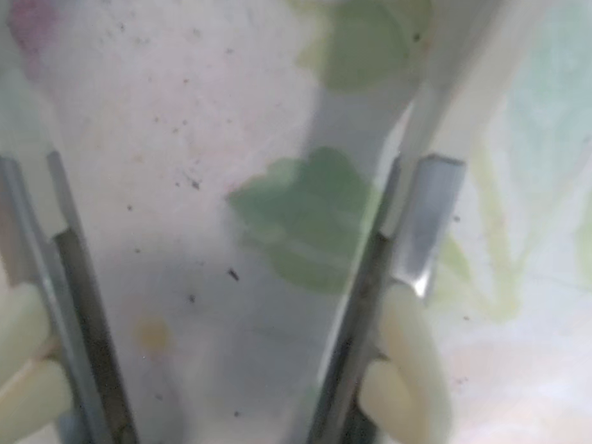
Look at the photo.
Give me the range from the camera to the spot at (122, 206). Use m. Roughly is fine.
About 0.09 meters from the camera.
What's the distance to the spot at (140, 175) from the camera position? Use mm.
Its depth is about 85 millimeters.
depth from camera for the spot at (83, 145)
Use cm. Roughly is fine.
8 centimeters from the camera.
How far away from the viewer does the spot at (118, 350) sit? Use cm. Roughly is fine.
9 centimeters from the camera.
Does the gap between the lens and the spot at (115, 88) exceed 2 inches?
yes
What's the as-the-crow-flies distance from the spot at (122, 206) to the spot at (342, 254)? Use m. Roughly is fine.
Around 0.05 meters.
